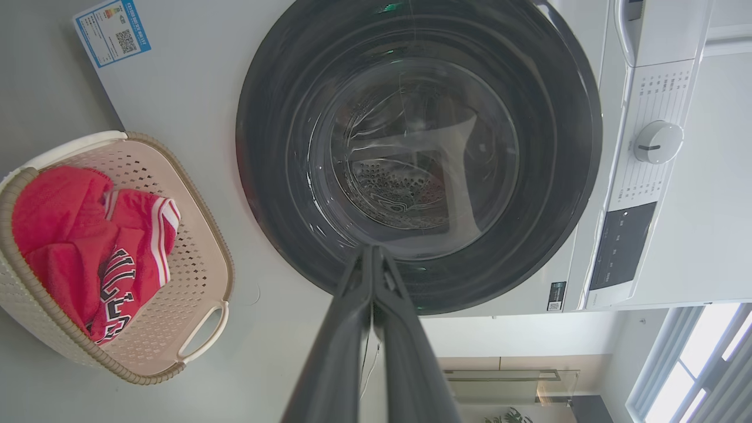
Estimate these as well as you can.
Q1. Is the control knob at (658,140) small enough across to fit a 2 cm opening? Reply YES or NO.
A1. NO

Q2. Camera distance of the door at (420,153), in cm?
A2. I'd say 42.5 cm.

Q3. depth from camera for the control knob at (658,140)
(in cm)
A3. Its depth is about 34.3 cm.

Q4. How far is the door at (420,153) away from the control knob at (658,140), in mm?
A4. Around 299 mm, point to point.

